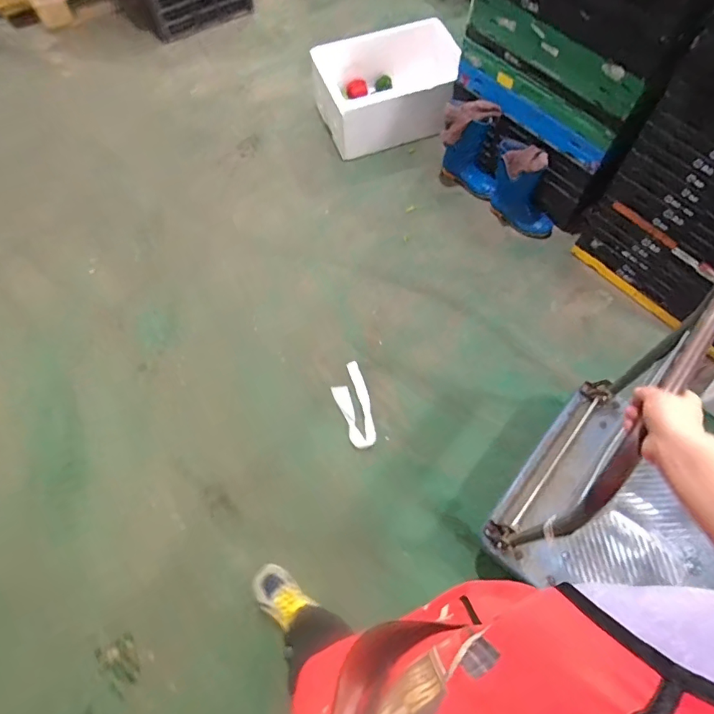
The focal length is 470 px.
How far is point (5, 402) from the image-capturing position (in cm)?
135.4

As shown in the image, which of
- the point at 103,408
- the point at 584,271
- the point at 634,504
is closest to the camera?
the point at 634,504

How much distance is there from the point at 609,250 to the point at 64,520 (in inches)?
68.54

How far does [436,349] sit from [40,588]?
4.056ft

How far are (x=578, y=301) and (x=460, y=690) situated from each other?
1479 mm

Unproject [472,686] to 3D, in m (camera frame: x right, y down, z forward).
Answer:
(0.062, 0.178, 0.251)

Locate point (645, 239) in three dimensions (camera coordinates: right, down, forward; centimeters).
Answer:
(82.4, -33.5, 132.9)

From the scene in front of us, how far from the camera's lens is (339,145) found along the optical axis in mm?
1662

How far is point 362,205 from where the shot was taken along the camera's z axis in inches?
64.41

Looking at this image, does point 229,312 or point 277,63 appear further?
point 277,63

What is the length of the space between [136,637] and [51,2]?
7.704ft

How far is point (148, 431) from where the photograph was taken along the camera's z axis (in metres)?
1.360

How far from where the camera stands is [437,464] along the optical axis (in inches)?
51.62

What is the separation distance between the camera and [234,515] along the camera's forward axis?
1271 mm

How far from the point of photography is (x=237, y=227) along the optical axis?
1.644m

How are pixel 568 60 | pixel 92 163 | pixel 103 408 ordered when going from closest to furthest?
pixel 568 60
pixel 103 408
pixel 92 163

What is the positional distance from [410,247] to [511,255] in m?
0.344

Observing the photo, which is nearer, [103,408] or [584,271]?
[103,408]

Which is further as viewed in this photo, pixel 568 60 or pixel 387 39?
pixel 387 39

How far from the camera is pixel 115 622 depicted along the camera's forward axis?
1140 millimetres

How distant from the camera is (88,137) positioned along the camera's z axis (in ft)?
5.717

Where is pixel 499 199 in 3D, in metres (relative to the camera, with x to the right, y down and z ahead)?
(0.480, -0.531, 1.572)

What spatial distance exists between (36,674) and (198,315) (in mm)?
1014
